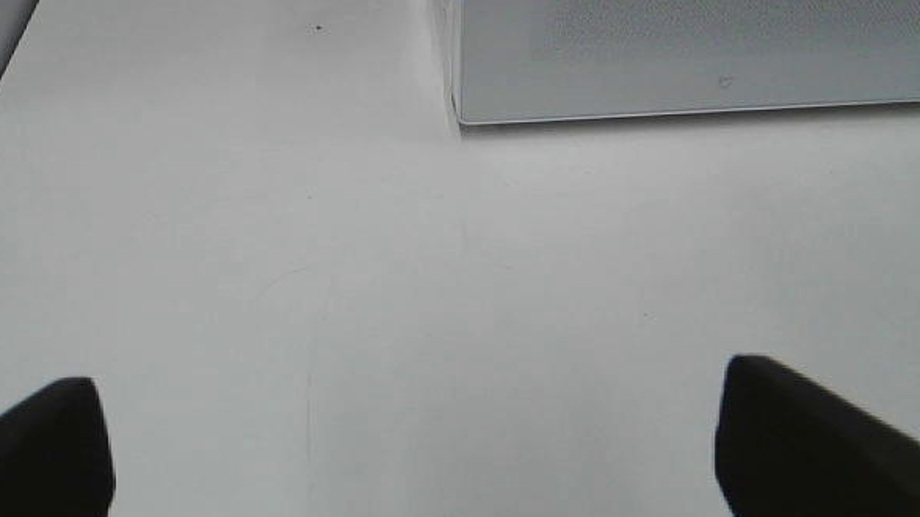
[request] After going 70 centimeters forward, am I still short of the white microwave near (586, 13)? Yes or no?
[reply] No
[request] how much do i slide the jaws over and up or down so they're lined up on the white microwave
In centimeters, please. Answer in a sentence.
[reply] To center the white microwave on the tool axis, the gripper moves 10.9 centimeters right and 4.1 centimeters up.
